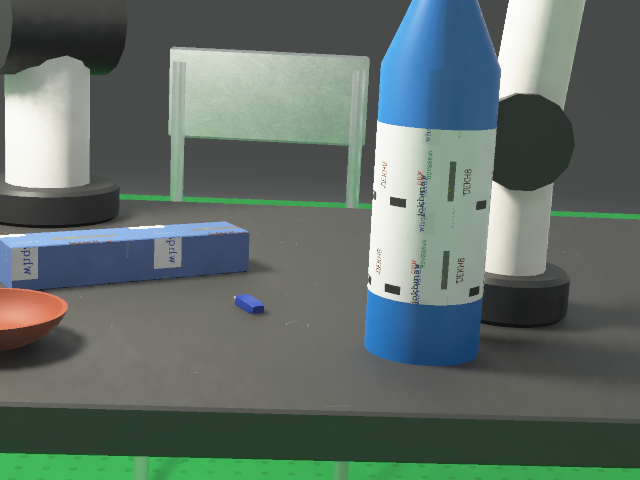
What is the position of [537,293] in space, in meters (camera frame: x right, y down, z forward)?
(0.156, 0.038, 0.771)

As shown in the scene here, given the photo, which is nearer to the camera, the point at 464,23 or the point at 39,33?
the point at 464,23

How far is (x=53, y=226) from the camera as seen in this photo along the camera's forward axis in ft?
3.402

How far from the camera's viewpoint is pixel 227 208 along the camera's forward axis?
1.188 meters

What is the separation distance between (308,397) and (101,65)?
565 millimetres

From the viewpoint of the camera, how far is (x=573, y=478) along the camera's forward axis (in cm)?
227.1

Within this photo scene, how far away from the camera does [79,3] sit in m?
1.025

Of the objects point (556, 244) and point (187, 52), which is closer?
point (556, 244)

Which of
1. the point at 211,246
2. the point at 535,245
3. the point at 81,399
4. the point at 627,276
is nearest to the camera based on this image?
the point at 81,399

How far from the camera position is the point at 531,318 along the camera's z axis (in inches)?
30.46

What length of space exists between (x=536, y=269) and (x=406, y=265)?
15.7 centimetres

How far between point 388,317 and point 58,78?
50.3 cm

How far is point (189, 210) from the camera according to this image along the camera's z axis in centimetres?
116.5

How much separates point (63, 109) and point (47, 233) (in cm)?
23.2

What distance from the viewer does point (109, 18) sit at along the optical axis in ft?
3.426

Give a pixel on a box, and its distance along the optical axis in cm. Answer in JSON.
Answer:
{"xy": [121, 255], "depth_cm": 84.3}

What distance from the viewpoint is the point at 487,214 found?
0.685 meters

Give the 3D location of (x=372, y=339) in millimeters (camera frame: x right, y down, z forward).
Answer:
(34, 65, 701)
